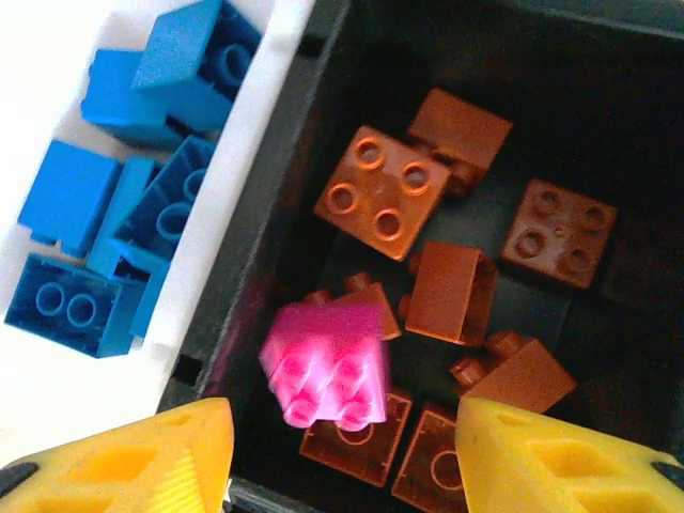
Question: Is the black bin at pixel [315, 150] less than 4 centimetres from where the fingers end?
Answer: no

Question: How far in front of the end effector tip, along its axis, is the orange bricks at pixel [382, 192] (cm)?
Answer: about 5.6 centimetres

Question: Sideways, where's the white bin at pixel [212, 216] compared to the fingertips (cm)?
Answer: 3.4 centimetres left

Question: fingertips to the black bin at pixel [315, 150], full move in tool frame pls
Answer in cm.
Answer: 0.8 centimetres left, 4.8 centimetres up and 5.5 centimetres forward

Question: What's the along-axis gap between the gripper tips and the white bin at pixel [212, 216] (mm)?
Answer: about 35 millimetres

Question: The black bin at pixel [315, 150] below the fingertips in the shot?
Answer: no

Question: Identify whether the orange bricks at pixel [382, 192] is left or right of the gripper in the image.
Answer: right

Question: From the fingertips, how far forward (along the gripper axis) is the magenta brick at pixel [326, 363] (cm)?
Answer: about 2.5 centimetres

